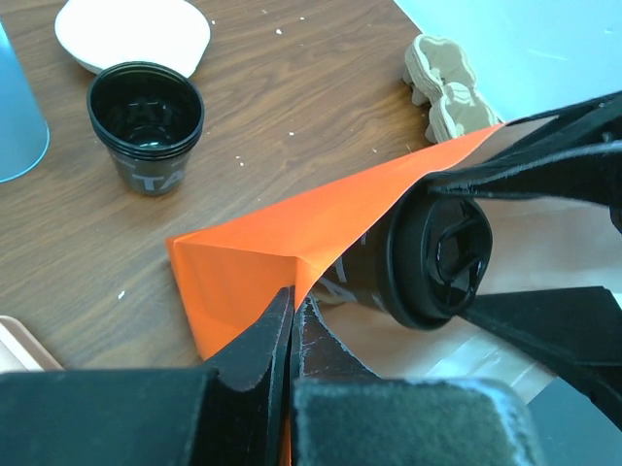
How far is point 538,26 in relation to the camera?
0.610 metres

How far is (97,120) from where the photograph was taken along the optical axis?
312 mm

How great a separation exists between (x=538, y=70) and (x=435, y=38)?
212mm

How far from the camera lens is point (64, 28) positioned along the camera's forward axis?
395 millimetres

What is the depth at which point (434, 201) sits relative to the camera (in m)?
0.189

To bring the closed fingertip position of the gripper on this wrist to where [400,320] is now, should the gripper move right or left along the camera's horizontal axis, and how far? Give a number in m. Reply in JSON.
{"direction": "right", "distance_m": 0.052}

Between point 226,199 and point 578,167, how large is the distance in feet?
1.125

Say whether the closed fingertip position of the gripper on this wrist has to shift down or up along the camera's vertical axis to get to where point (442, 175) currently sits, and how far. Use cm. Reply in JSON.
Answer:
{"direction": "up", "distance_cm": 5.5}

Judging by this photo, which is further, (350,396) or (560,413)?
(560,413)

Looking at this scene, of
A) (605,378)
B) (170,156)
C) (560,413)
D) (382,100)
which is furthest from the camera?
(382,100)

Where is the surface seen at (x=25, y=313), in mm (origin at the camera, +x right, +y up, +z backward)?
(-249, -66, -320)

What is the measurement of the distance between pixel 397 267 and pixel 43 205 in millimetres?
346

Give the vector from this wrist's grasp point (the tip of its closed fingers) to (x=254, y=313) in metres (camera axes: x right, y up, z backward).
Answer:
(-0.023, -0.013, -0.038)

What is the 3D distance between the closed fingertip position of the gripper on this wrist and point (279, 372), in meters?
0.069

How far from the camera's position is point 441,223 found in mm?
202

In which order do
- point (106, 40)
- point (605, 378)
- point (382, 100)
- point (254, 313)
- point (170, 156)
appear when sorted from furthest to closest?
1. point (382, 100)
2. point (106, 40)
3. point (170, 156)
4. point (254, 313)
5. point (605, 378)

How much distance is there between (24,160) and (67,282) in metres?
0.124

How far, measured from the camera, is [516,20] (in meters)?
0.627

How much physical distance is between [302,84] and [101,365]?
0.418 metres

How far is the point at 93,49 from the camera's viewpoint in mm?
408

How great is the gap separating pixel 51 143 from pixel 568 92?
749mm

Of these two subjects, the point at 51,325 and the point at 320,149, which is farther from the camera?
the point at 320,149

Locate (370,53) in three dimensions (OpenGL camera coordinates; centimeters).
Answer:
(8.6, 29.3, -60.6)

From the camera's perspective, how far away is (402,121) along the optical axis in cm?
57.4

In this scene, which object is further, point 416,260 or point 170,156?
point 170,156

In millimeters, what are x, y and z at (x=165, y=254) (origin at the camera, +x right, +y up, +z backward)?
(-152, -19, -379)

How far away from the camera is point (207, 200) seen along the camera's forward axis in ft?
1.367
